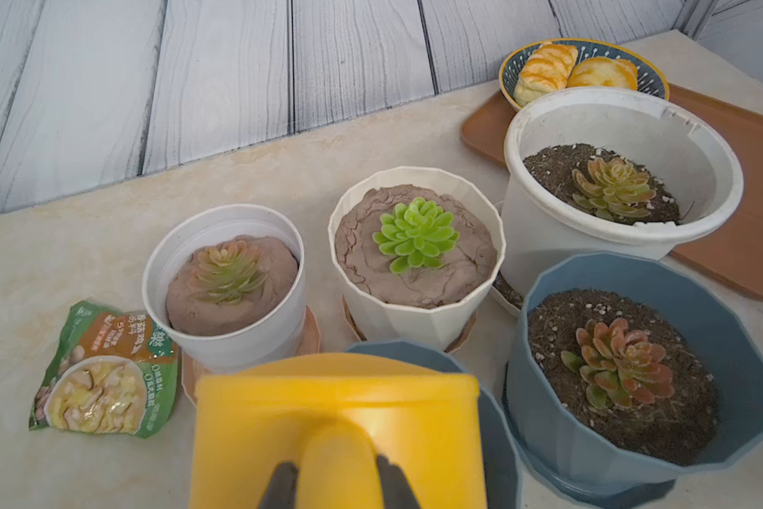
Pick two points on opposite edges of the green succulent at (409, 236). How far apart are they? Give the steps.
Real size ≈ 5.8 cm
Edge pixels: (378, 243), (452, 227)
Apparent size = √((452 - 378)² + (243 - 227)²) = 76 px
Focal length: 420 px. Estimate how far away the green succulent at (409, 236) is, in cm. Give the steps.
Depth = focal length × real size / apparent size = 420 × 5.8 / 76 = 32.1 cm
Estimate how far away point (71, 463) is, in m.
0.369
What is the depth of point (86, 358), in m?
0.406
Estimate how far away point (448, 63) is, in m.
0.620
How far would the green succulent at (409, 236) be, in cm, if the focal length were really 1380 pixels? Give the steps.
Depth = focal length × real size / apparent size = 1380 × 5.8 / 76 = 105.3 cm
